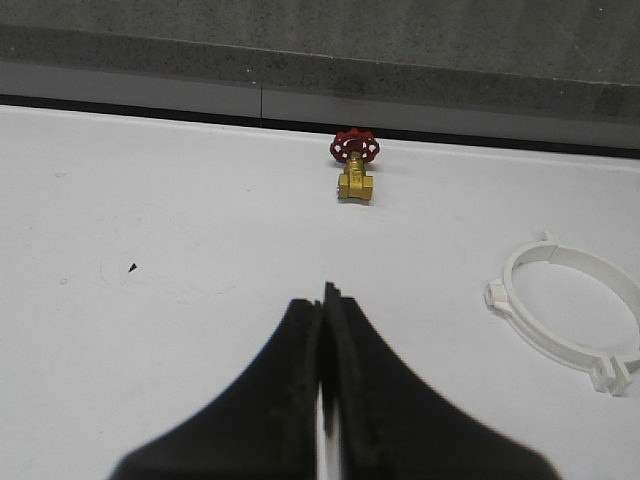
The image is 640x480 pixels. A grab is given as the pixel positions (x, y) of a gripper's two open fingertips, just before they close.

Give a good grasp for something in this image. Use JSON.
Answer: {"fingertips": [[319, 145], [383, 165]]}

